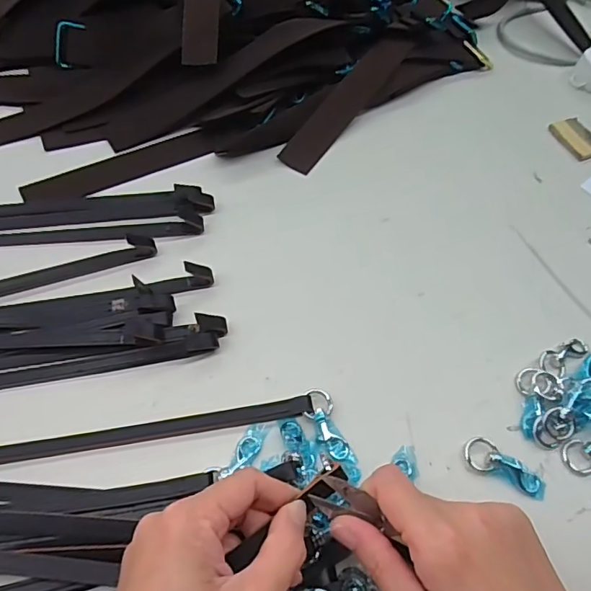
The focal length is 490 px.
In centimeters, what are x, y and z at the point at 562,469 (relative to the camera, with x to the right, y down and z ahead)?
(18.0, 11.8, 33.4)

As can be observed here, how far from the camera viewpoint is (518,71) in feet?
1.965

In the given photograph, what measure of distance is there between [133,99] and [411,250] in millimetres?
312

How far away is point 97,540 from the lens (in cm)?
28.8

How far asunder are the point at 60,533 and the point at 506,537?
245mm

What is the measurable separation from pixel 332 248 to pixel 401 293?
7.2cm

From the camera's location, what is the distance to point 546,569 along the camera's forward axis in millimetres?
244

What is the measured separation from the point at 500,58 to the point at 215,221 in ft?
1.420

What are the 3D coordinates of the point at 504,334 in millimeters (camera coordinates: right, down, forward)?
(166, 31, 394)

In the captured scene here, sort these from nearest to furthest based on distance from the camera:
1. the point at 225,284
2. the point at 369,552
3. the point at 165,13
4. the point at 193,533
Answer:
the point at 193,533 < the point at 369,552 < the point at 225,284 < the point at 165,13

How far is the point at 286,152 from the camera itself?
48.4cm

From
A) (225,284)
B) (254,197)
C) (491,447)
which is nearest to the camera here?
(491,447)

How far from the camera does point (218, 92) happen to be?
1.611 feet

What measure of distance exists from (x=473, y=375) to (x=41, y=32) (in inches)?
21.64

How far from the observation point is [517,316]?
0.406 metres

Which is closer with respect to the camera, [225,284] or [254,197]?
[225,284]

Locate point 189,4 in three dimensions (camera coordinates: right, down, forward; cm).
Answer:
(-10.3, -28.4, 48.3)

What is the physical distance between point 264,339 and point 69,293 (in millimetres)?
158

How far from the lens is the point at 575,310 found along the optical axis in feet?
1.342

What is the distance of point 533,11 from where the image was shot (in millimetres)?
678

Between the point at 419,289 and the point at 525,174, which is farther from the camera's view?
the point at 525,174

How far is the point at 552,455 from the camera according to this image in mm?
339

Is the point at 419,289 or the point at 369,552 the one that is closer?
the point at 369,552
